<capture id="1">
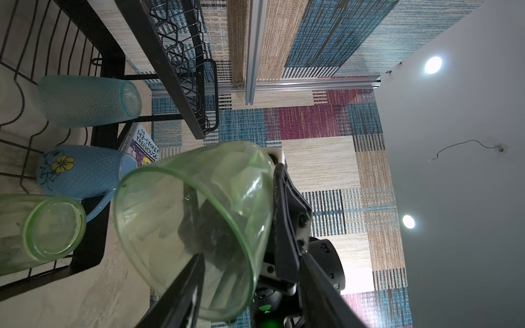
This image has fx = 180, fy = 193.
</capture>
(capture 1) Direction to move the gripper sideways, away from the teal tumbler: right.
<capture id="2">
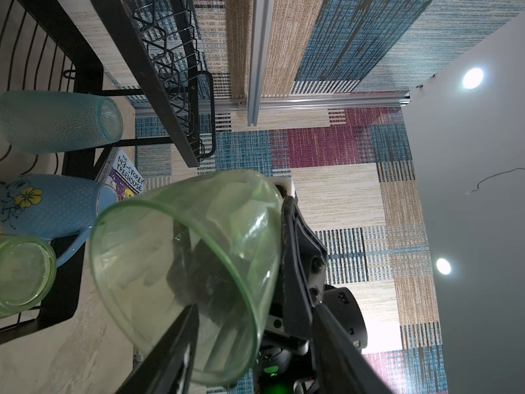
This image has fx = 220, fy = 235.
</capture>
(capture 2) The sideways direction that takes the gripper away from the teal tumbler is right.
